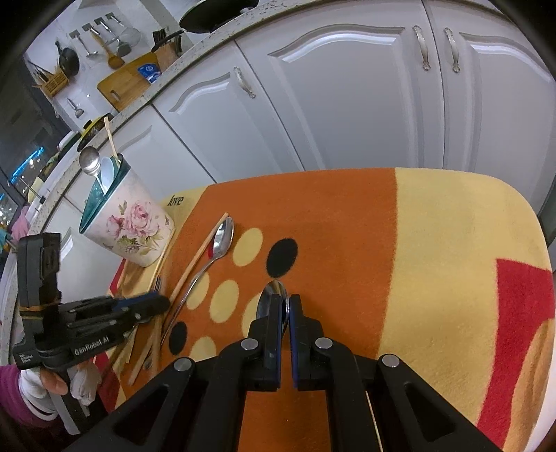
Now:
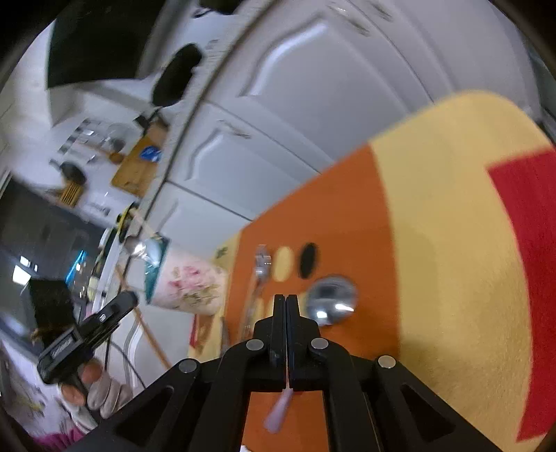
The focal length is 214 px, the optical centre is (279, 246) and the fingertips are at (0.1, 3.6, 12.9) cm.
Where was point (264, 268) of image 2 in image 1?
[221, 241]
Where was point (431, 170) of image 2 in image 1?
[448, 233]
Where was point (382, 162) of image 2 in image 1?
[400, 197]
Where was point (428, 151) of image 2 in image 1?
[451, 213]
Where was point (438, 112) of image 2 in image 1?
[470, 181]
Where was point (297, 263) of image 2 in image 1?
[266, 253]
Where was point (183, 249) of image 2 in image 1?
[139, 182]
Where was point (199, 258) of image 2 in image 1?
[151, 199]
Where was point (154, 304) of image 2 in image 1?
[88, 235]
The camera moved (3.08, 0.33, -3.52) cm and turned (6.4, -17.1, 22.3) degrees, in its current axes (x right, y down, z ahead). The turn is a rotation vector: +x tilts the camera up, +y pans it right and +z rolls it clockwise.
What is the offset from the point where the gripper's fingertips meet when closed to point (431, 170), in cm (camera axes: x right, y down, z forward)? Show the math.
Same point in image 1: (448, 233)
Lens distortion: too large to triangulate
Depth ≈ 12.2 cm
Right of the camera ≈ 11.2 cm
Down from the camera ≈ -5.7 cm
Offset = (right, down, depth) - fingertips = (11.2, -5.7, 12.2) - (0.1, 3.6, 12.9) = (11.1, -9.3, -0.7) cm
Between the fingers? no
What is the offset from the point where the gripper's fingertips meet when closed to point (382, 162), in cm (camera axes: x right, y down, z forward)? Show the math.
Same point in image 1: (400, 197)
Lens distortion: noticeable, but triangulation still works here
Without the rotation = (400, 197) rotated by (-6.4, 17.1, -22.3) degrees = (464, 149)
Parallax in x = 464 - 382 = 82 px
Pixels from centre = 464 - 279 = 185 px
Depth = (focal length * move right - pixels from centre * move ahead) / parallax = (214 * 3.08 - 185 * (-3.52)) / 82 = (659.12 - (-651.2)) / 82 = 1310.32 / 82 = 16.0 cm
Right of the camera ≈ 8.9 cm
Down from the camera ≈ -7.3 cm
Offset = (right, down, depth) - fingertips = (8.9, -7.3, 16.0) - (0.1, 3.6, 12.9) = (8.8, -10.9, 3.1) cm
Between the fingers? no
